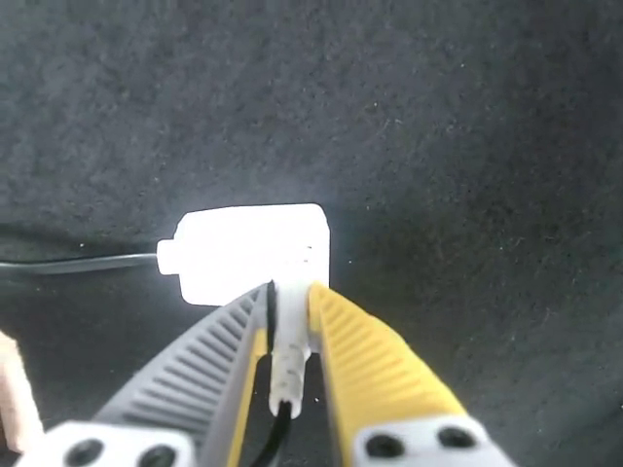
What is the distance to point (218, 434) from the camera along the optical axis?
0.078 metres

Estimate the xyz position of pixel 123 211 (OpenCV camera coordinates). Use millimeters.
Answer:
(-60, -6, 151)

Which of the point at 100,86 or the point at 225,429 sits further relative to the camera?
the point at 100,86

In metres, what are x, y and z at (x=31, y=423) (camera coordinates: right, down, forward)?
(-0.109, 0.079, 0.179)

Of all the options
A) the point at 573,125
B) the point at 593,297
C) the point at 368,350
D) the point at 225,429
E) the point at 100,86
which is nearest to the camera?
the point at 225,429

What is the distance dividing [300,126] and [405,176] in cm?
4.3

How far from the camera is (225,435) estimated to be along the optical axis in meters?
0.082

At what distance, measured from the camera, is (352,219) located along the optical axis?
16.4 cm

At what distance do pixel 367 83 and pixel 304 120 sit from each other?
24 mm

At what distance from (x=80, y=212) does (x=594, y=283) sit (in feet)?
0.685

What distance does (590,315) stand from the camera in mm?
201

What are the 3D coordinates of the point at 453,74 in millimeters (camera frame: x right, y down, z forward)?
(51, -51, 148)

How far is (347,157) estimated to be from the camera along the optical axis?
155 millimetres

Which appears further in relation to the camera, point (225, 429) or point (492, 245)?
point (492, 245)

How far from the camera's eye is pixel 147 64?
134 millimetres

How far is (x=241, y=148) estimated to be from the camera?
148 mm

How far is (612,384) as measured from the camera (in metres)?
0.221

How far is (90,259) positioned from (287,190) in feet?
0.240

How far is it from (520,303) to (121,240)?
0.537 feet

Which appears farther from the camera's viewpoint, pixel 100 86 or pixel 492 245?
pixel 492 245

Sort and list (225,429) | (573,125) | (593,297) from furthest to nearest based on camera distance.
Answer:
(593,297) → (573,125) → (225,429)

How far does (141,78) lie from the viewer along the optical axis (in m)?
0.136
